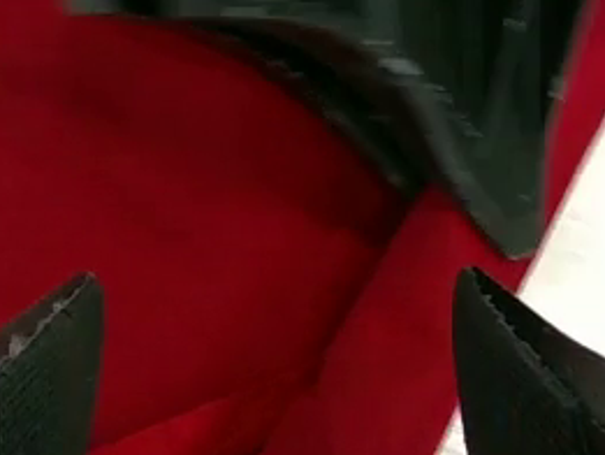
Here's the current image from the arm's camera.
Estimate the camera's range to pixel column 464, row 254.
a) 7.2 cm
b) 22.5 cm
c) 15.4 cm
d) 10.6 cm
b

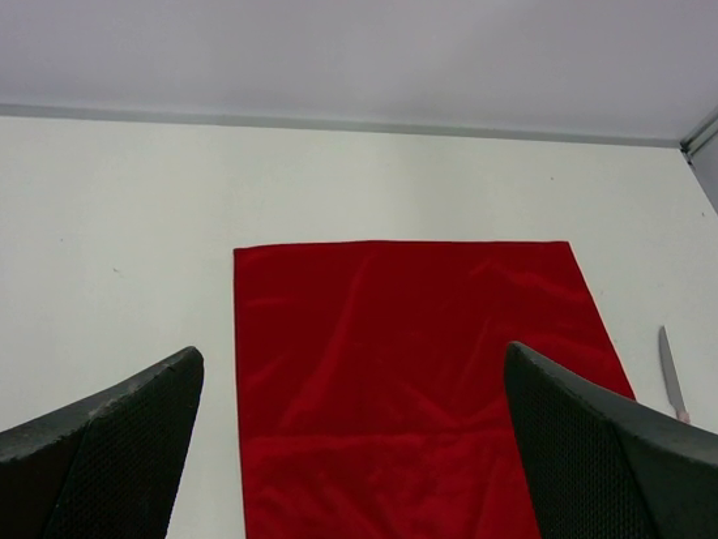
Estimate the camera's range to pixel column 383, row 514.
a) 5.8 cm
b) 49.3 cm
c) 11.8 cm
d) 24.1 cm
b

